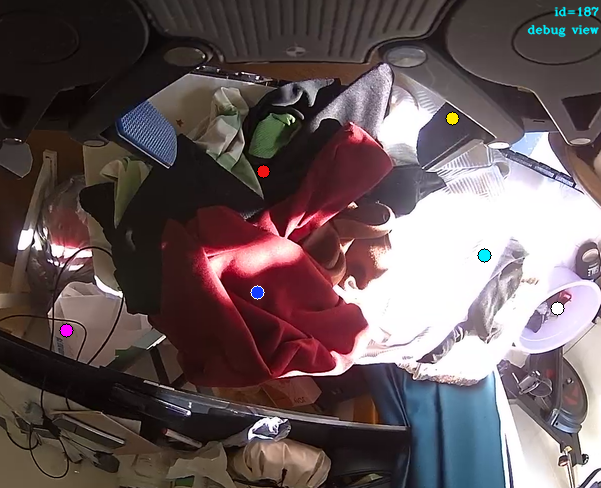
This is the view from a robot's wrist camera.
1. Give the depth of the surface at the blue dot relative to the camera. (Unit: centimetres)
45.1 cm from the camera.
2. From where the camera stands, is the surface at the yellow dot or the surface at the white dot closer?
The surface at the yellow dot, by the look of it.
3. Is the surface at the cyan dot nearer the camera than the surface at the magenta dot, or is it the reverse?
The surface at the cyan dot, I think.
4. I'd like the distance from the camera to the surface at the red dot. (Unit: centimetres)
50.7 cm, roughly.
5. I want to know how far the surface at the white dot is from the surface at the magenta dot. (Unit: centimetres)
Around 191.7 cm.
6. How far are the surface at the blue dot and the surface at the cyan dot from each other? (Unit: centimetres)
That's roughly 40.6 cm.
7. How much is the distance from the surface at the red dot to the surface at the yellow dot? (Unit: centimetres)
~41.6 cm
